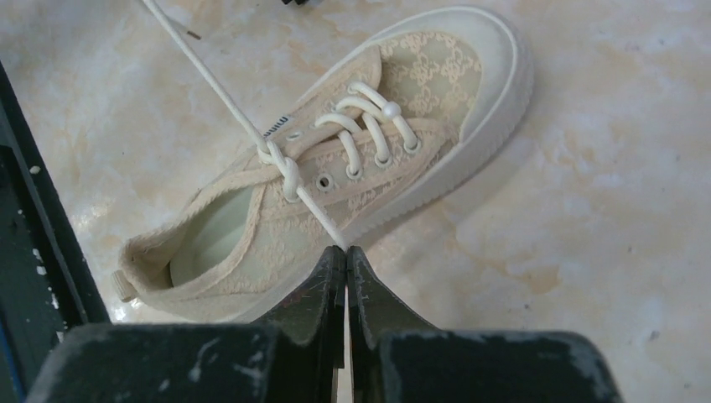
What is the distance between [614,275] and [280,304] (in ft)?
0.623

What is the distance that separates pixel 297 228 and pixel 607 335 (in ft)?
0.565

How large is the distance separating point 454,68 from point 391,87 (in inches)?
1.40

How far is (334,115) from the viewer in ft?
0.590

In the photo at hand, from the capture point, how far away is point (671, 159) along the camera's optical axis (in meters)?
0.192

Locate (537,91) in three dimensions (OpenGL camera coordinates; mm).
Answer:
(109, 67, -216)

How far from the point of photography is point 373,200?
0.182 metres

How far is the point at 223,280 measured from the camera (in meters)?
0.169

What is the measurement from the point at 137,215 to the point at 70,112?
13.3 centimetres

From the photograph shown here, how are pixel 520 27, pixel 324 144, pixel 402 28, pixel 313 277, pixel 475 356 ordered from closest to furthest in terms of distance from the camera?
pixel 475 356 < pixel 313 277 < pixel 324 144 < pixel 402 28 < pixel 520 27

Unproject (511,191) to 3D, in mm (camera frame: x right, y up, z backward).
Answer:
(91, 7, -213)

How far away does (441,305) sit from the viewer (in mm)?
217

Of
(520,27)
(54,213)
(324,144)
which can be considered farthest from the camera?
(54,213)

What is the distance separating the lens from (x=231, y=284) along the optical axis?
0.171 metres

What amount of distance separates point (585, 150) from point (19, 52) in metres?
0.511

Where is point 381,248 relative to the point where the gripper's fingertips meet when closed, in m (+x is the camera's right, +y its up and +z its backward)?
(0.021, -0.007, -0.082)

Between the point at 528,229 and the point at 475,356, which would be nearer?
the point at 475,356

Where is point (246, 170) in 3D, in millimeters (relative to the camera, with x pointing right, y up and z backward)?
(-51, 15, -169)

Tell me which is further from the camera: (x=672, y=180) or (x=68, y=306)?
(x=68, y=306)

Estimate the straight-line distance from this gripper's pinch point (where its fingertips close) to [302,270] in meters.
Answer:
0.041

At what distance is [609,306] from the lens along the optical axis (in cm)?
19.2

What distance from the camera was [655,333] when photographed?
184 mm

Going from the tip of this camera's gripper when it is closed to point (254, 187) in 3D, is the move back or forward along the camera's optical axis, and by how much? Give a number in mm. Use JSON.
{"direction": "forward", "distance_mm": 19}

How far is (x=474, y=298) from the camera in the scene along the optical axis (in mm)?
211

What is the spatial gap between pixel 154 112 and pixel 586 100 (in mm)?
316

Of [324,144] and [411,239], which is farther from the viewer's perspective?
[411,239]

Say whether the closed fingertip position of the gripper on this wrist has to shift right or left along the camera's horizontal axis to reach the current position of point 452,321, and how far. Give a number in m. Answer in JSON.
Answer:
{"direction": "right", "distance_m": 0.061}
